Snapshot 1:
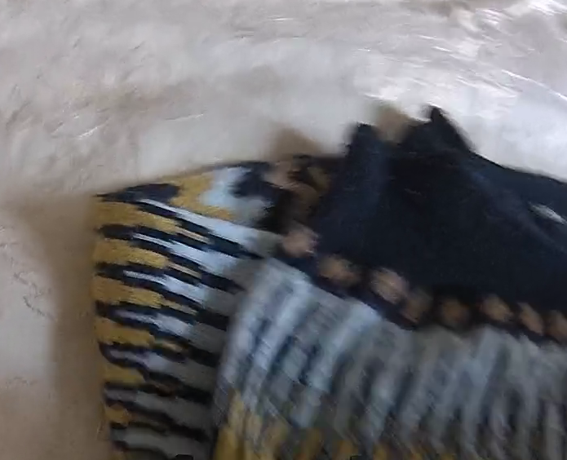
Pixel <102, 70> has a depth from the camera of 27.3 centimetres.
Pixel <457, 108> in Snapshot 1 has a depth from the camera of 32.5 centimetres.
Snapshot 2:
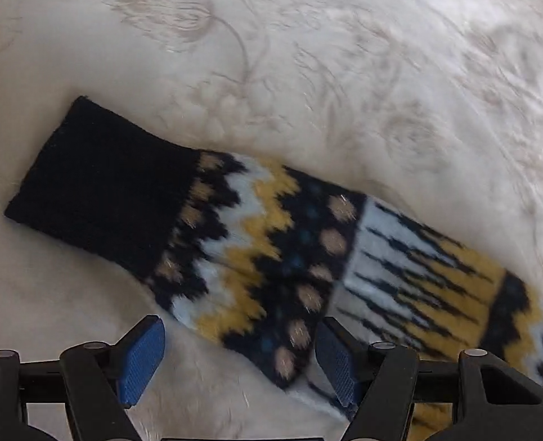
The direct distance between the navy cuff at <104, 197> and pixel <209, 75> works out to 12.9 centimetres.
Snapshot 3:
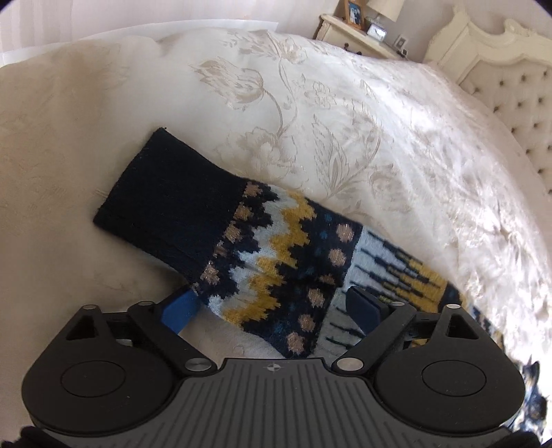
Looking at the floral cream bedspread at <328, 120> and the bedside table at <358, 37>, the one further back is the bedside table.
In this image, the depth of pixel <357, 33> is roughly 106.5 centimetres.
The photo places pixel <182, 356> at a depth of 6.4 centimetres.
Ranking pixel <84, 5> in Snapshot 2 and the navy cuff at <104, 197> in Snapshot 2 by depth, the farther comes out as pixel <84, 5> in Snapshot 2.
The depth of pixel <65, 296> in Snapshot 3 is 10.3 centimetres.
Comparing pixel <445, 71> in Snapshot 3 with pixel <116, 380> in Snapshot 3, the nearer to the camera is pixel <116, 380> in Snapshot 3.
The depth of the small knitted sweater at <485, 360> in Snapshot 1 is 20.9 centimetres.
